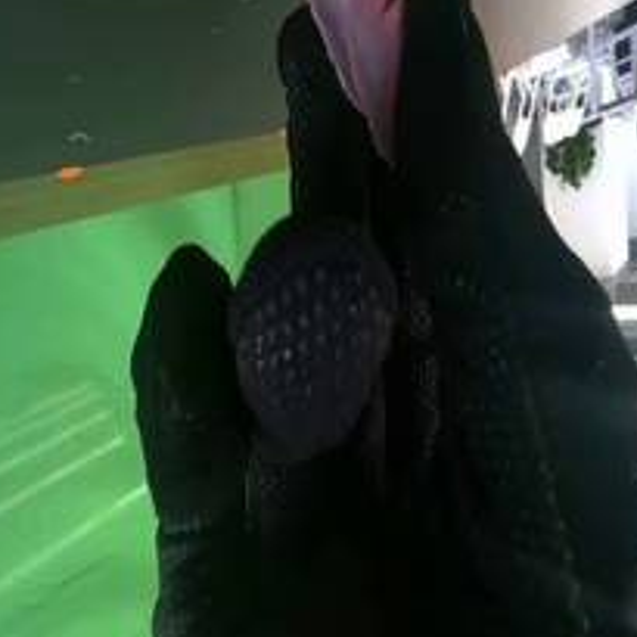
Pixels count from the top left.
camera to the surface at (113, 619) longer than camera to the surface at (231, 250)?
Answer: No.
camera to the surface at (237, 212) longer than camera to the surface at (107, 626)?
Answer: Yes.
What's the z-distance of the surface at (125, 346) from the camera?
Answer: 36.4 inches.
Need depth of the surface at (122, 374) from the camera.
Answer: 36.2 inches.
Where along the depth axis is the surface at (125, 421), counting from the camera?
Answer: 36.2 inches.
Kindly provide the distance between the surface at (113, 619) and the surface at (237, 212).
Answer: 28.6 inches.
